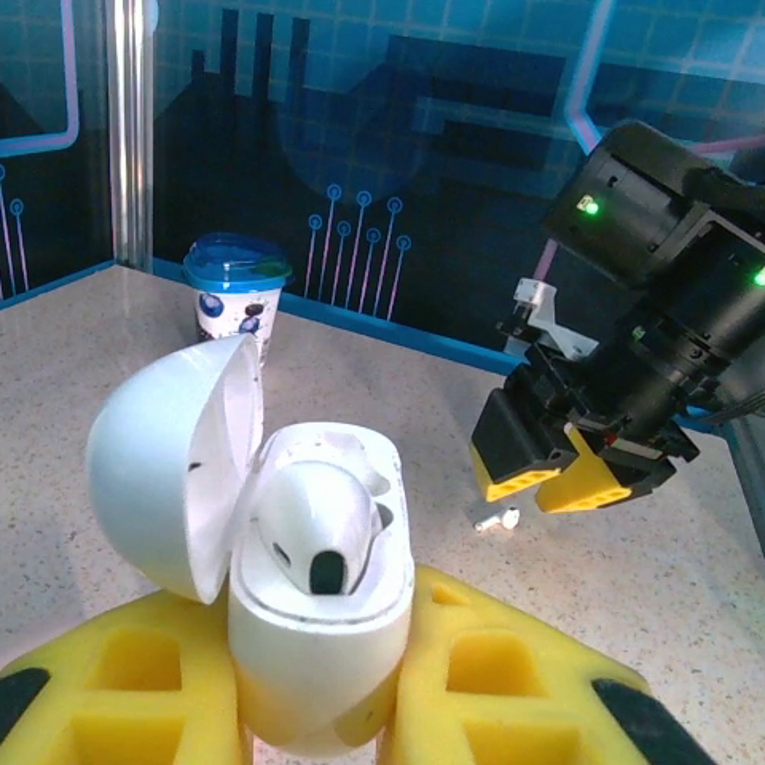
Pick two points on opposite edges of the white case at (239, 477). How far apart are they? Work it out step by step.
Real size: about 4.4 cm
Edges: (154, 364), (391, 678)
Size in pixels = sqrt((391 - 154)^2 + (678 - 364)^2) = 393 px
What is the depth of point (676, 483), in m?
0.503
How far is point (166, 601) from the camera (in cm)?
7.5
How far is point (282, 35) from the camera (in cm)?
66.7
